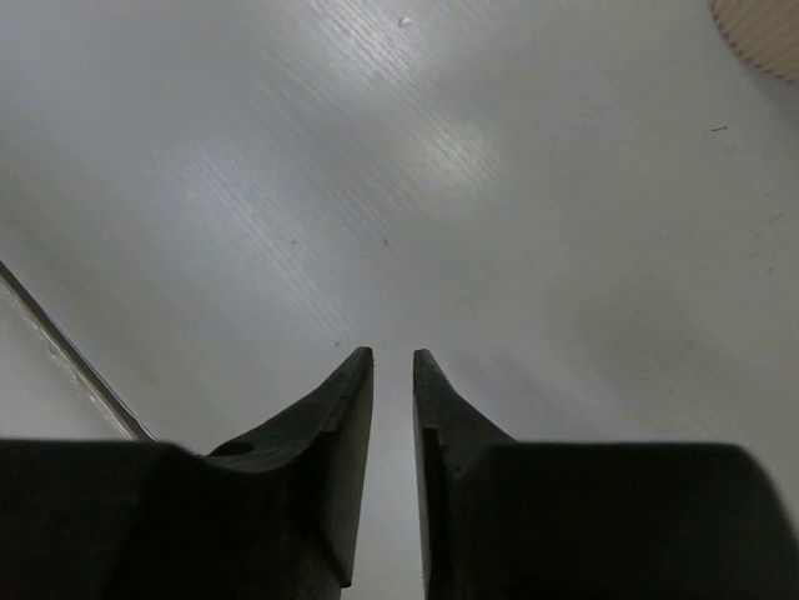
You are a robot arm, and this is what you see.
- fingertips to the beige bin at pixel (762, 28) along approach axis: 0.113 metres
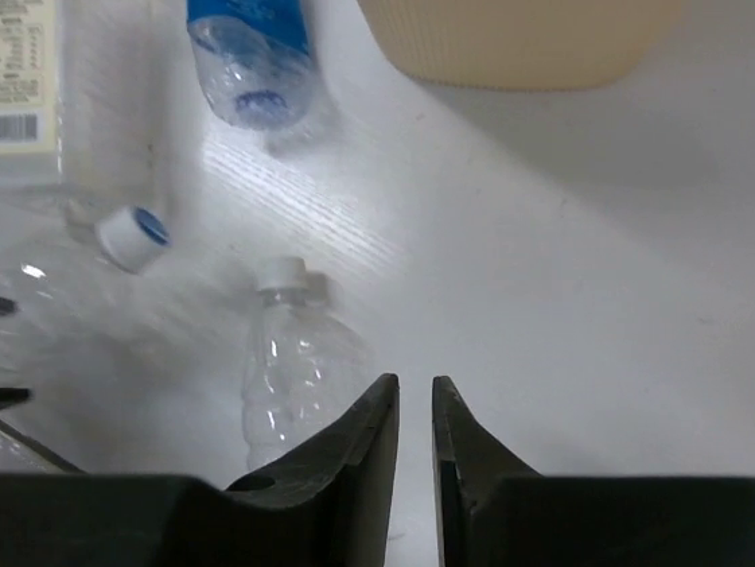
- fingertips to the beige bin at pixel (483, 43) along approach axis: 0.229 metres
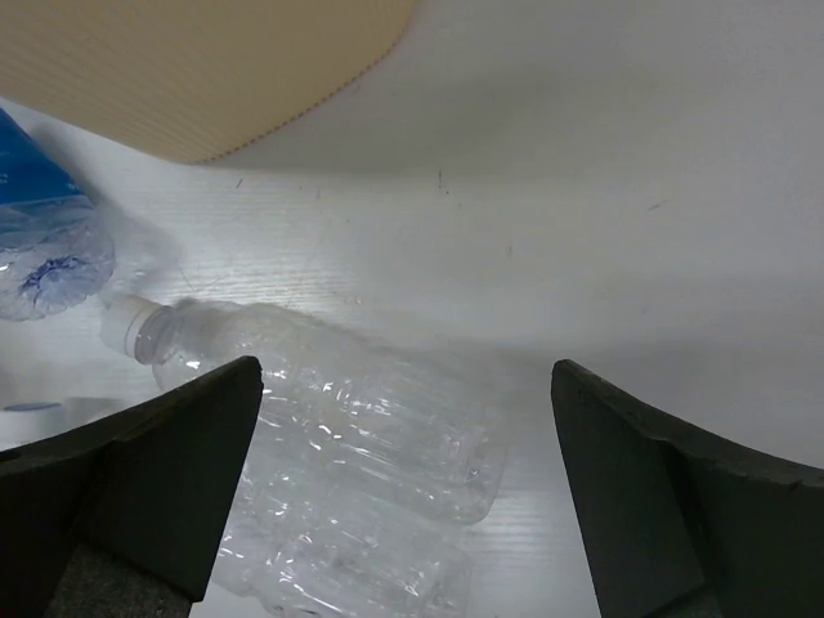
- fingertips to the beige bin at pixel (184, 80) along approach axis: 0.130 metres
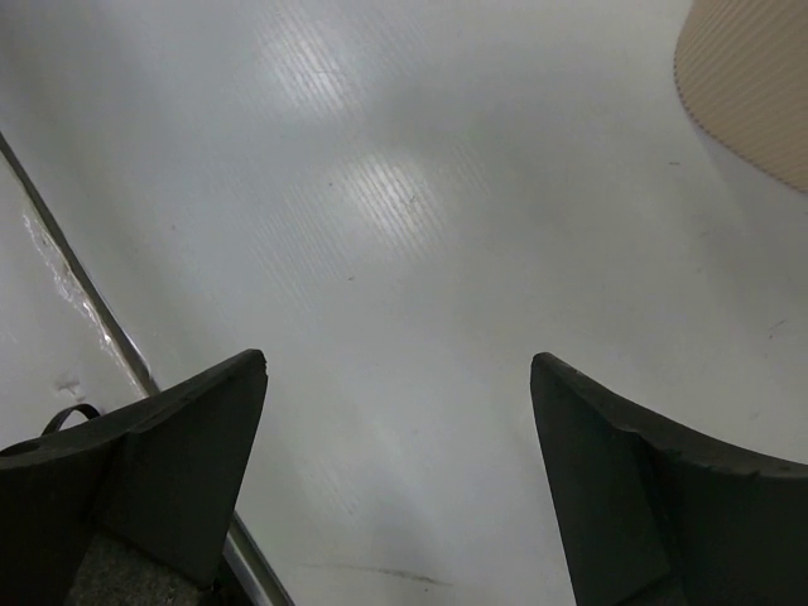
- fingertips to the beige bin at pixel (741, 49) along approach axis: 0.166 metres
